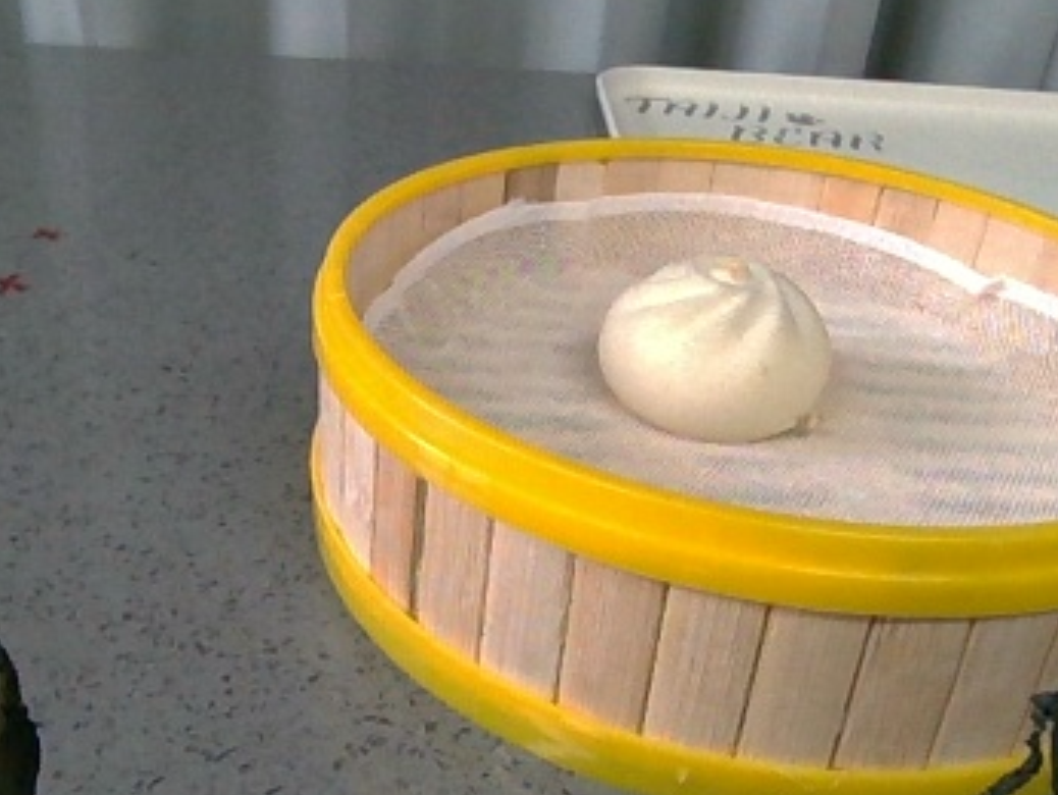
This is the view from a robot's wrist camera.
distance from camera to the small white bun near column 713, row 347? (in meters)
0.289 meters
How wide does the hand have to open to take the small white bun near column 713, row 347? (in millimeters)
56 millimeters
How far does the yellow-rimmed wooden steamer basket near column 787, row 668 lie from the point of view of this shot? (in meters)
0.214 meters
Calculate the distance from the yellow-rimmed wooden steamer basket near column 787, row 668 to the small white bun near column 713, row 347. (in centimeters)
9.8 centimeters
